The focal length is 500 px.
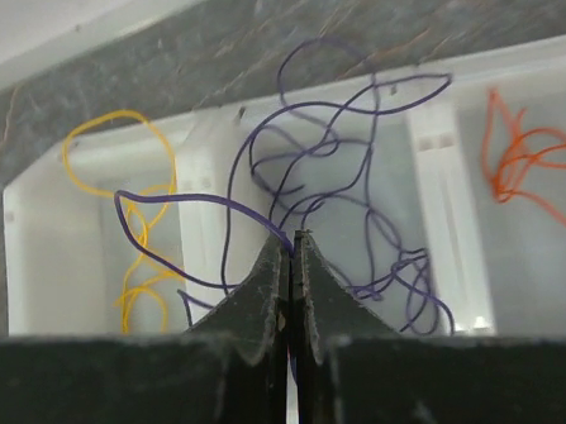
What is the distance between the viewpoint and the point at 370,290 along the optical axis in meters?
0.302

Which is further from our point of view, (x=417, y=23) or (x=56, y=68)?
(x=56, y=68)

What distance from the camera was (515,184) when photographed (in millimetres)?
284

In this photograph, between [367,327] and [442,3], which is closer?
[367,327]

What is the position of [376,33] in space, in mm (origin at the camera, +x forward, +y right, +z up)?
(317, 62, 117)

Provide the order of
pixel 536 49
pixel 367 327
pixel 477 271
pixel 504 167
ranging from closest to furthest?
1. pixel 367 327
2. pixel 477 271
3. pixel 536 49
4. pixel 504 167

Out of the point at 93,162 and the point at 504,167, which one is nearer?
the point at 504,167

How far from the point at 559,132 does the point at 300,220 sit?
6.39 inches

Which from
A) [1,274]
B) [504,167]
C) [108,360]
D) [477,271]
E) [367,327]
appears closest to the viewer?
[108,360]

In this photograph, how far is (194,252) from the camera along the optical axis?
9.96 inches

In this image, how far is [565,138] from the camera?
0.279m

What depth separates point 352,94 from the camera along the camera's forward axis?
277mm

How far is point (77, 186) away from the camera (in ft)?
1.067

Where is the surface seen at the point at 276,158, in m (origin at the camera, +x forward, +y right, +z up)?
(0.317, -0.004, 0.034)

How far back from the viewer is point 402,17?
313 mm

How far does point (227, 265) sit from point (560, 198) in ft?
0.633

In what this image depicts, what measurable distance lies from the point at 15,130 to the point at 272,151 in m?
0.217

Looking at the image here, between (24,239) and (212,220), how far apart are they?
0.116 metres

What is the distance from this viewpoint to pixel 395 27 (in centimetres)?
31.4

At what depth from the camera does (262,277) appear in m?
0.109

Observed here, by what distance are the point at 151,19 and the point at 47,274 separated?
0.198 meters

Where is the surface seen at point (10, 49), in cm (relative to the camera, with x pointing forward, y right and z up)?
(39.6, -22.0, 13.1)

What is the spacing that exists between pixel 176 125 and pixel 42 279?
11.8 centimetres
